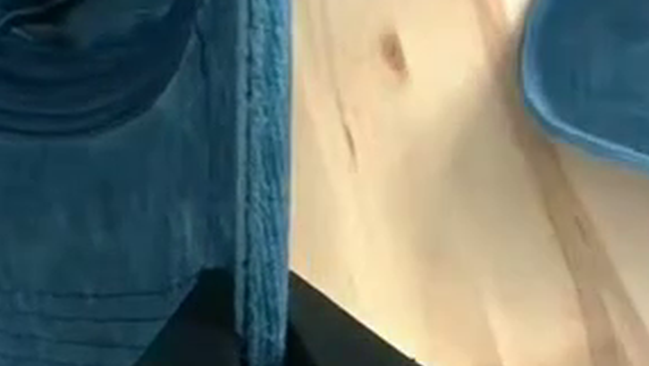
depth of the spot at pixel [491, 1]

32.0 cm

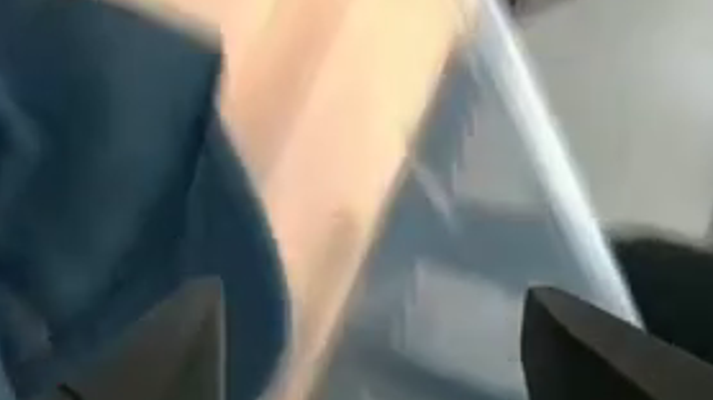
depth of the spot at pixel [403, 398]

39.8 cm

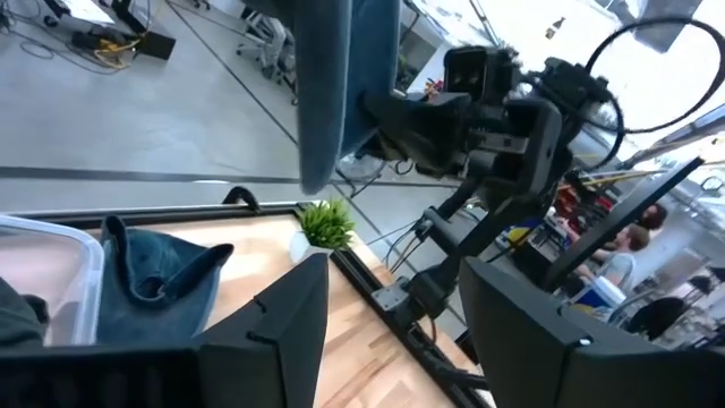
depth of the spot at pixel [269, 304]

7.3 cm

